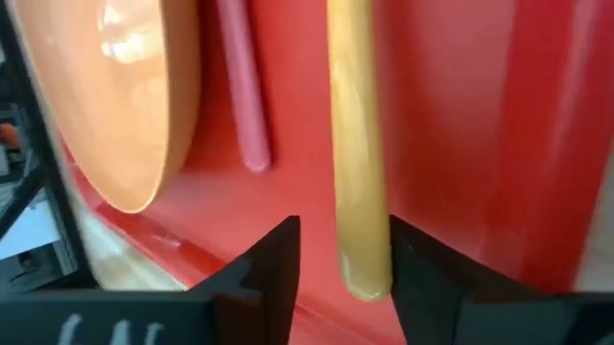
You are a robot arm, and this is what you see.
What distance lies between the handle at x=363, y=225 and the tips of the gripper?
2.5 cm
